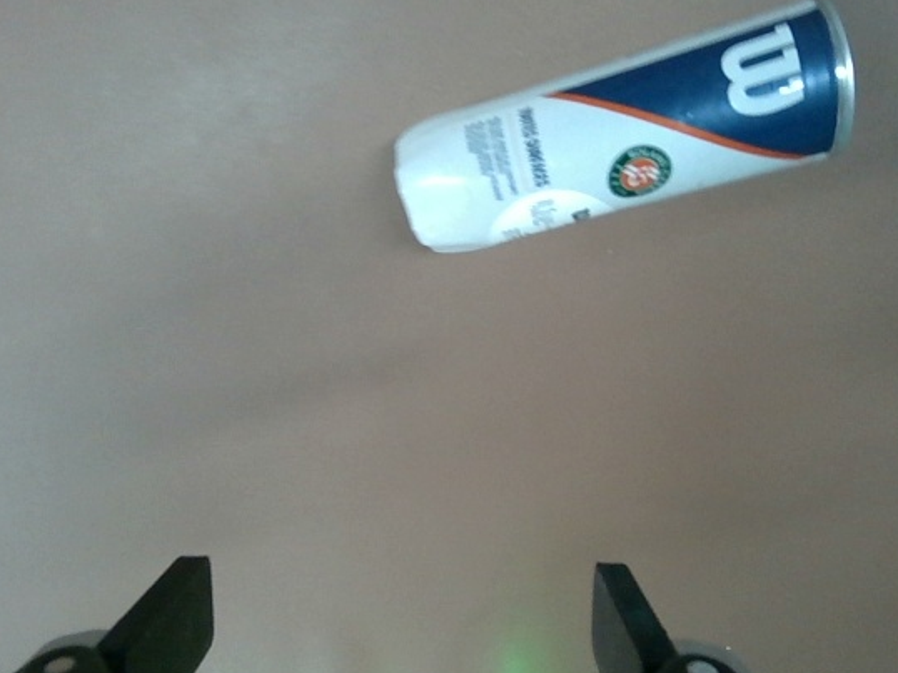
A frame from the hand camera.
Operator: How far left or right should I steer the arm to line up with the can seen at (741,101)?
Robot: 143 millimeters right.
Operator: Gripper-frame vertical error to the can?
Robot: 164 millimeters up.
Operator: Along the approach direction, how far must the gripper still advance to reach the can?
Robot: ~138 millimeters.
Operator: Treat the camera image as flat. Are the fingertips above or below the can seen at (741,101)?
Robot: Below.
